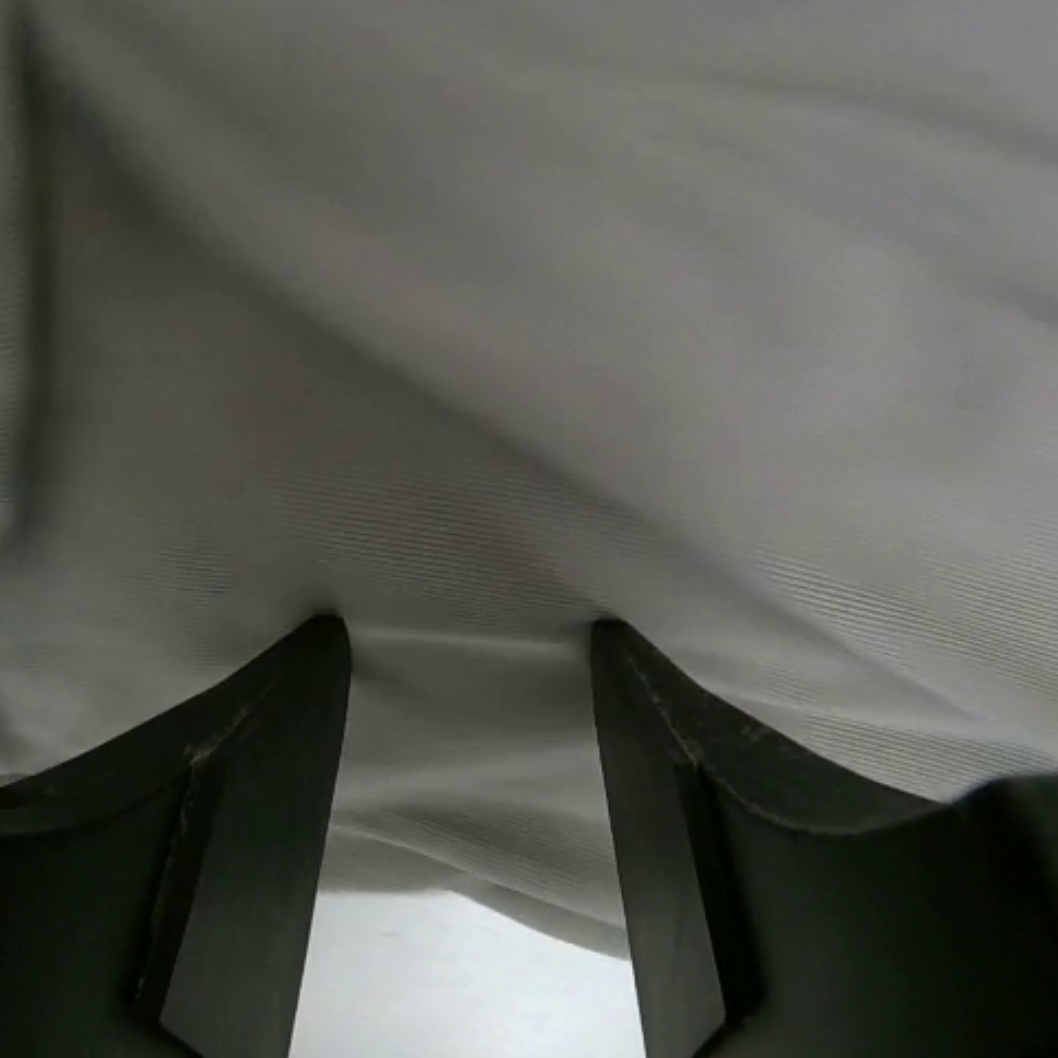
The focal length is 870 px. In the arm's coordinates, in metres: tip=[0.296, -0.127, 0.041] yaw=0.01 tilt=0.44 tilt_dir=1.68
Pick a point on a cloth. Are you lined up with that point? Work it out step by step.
Cloth: at (750, 329)
Where the gripper would land: (469, 617)
Offset right in the image ≈ 0.046 m
Offset up in the image ≈ 0.051 m
Image right, in the arm's axes = (cos(yaw), sin(yaw)) = (cos(0.01), sin(0.01)) = (1.000, 0.010)
Image up, in the arm's axes = (-sin(yaw), cos(yaw)) = (-0.010, 1.000)
Move = offset right × image right + offset up × image up = 0.046 × (1.000, 0.010) + 0.051 × (-0.010, 1.000) = (0.045, 0.051) m
Goal = tip + move = (0.296, -0.127) + (0.045, 0.051) = (0.341, -0.076) m
Distance to move = √(0.045² + 0.051²) = 0.068 m
Lined up (within 0.02 m)? 0.068 ≥ 0.02, so no
